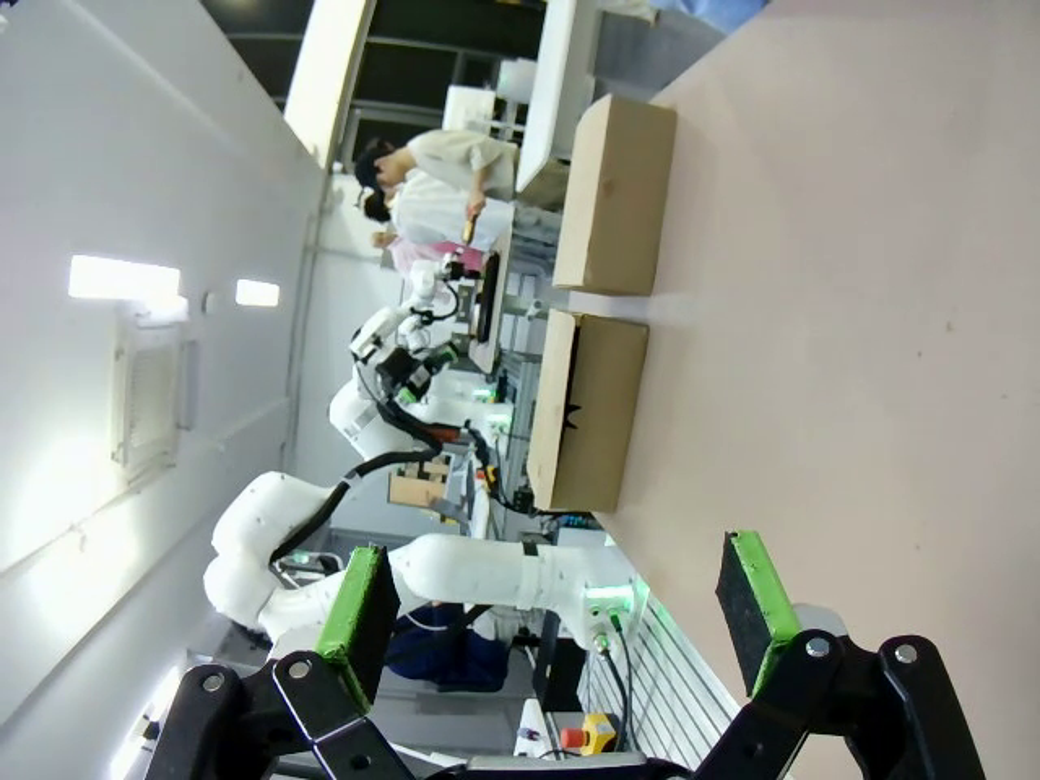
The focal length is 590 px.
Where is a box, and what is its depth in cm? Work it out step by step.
Pixel: (587, 407)
Edge pixels: (569, 510), (600, 318)
Size in pixels = sqrt((600 - 569)**2 + (510 - 318)**2) = 194 px
Actual size ~ 23.7 cm
Depth = focal length * actual size / size in pixels = 590 * 23.7 / 194 = 72.1 cm
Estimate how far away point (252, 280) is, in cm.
425.0
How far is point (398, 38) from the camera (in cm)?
504.0
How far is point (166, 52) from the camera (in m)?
2.178
